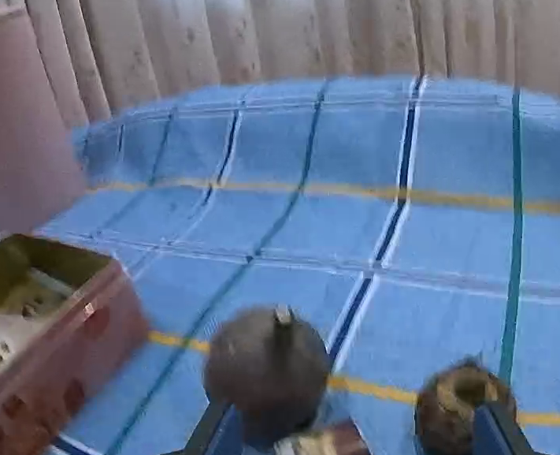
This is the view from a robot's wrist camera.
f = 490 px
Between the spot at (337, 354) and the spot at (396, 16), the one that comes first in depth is the spot at (337, 354).
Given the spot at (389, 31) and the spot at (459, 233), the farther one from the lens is the spot at (389, 31).
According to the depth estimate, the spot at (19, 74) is 39.5 cm from the camera.
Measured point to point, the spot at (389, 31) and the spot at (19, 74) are 112.7 cm apart.
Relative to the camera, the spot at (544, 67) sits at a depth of 170.4 cm.
